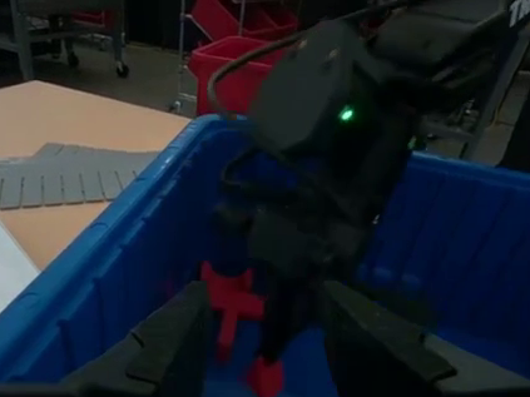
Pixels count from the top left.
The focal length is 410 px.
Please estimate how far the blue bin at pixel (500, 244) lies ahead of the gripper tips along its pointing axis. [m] Ignoring sideways offset, the blue bin at pixel (500, 244) is ahead of the fingertips along the gripper's axis by 0.247 metres.
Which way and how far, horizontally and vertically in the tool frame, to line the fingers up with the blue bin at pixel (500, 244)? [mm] The sideways and vertical offset from the gripper's axis to the blue bin at pixel (500, 244) is 238 millimetres to the right and 84 millimetres down.
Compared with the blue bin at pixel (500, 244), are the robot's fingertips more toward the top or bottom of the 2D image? The robot's fingertips are closer to the bottom edge than the blue bin at pixel (500, 244).
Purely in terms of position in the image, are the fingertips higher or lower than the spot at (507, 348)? In the image, the fingertips appear higher than the spot at (507, 348).
